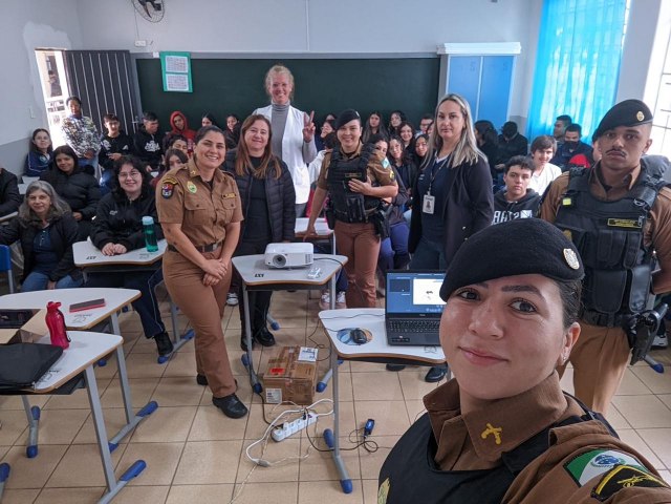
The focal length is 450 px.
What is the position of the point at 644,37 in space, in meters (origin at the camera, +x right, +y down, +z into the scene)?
(3.04, -2.11, 4.45)

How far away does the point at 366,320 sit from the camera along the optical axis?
8.17ft

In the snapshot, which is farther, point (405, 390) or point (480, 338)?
point (405, 390)

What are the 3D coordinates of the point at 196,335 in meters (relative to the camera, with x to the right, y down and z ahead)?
(-0.89, 0.53, 2.89)

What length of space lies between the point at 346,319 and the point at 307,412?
826 mm

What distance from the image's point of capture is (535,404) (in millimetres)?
716

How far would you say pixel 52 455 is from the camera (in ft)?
8.63

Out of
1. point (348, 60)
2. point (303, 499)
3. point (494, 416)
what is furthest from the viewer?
point (348, 60)

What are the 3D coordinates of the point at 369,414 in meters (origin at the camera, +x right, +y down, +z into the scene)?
(0.22, 1.06, 2.95)

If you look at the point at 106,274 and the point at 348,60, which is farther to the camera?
the point at 348,60

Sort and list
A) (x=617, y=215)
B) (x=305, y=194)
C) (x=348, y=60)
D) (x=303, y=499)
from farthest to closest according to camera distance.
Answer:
(x=348, y=60) > (x=305, y=194) > (x=303, y=499) > (x=617, y=215)

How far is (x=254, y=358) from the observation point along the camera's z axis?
357 cm

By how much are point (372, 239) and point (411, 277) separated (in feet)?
3.54

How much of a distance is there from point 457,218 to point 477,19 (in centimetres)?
650

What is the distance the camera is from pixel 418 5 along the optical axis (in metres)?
7.75

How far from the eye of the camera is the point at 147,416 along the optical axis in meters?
2.93

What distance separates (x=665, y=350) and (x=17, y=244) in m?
6.33

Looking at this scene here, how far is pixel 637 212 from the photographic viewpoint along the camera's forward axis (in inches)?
73.5

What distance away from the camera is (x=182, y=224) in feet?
9.02

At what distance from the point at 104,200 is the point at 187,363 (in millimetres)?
1564

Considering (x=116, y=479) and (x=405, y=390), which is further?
(x=405, y=390)

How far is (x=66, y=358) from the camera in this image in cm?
214

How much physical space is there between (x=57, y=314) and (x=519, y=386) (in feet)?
7.17
